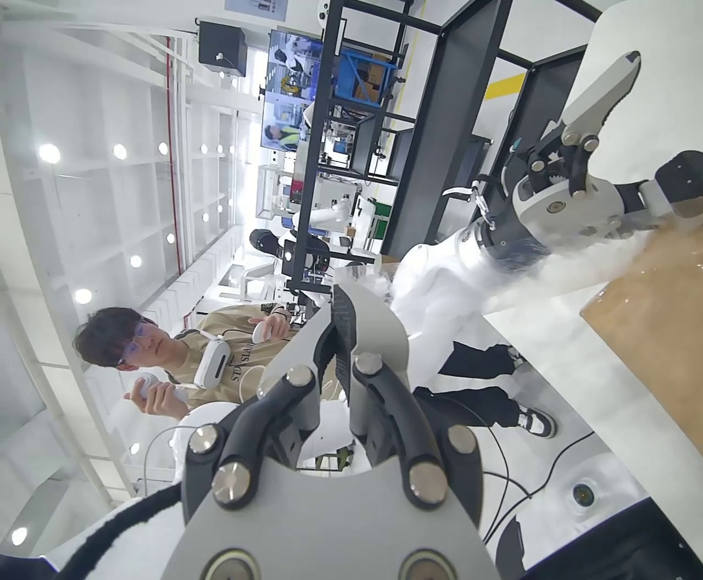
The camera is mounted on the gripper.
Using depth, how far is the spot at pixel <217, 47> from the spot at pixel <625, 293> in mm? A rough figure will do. 3734 mm
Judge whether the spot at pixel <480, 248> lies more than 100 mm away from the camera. Yep
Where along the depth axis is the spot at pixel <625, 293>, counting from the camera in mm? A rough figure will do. 201 mm
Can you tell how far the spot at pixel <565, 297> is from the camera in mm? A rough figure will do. 415 mm
